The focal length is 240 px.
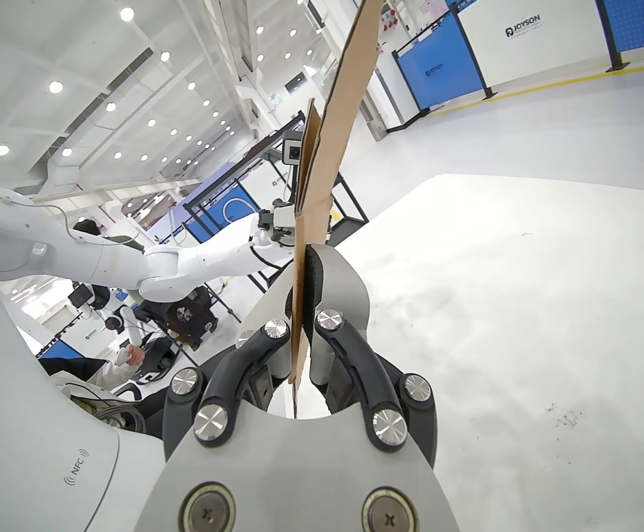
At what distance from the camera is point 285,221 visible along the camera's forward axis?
0.265 m

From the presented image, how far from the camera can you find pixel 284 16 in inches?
172.60

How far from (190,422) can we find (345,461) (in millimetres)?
41

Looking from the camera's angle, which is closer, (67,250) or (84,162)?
(67,250)

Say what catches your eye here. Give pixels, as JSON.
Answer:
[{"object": "carton", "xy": [328, 165]}]

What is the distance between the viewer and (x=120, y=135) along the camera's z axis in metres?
4.103

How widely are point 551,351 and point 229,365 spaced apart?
1.018 feet

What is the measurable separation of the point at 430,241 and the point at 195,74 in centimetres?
553.4

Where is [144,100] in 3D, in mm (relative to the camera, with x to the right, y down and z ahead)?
(-2882, -2630, 3940)

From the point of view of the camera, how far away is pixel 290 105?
504.9 cm

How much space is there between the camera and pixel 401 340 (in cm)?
34.3

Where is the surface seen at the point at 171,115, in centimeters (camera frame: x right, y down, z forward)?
(-281.3, -274.9, 466.0)

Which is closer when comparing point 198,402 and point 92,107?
point 198,402

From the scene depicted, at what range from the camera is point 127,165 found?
480.7cm

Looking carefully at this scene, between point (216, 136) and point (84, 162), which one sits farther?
point (216, 136)

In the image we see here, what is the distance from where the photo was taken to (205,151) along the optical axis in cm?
520.7

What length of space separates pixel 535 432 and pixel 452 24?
3819mm

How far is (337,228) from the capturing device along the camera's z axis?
1.661 m
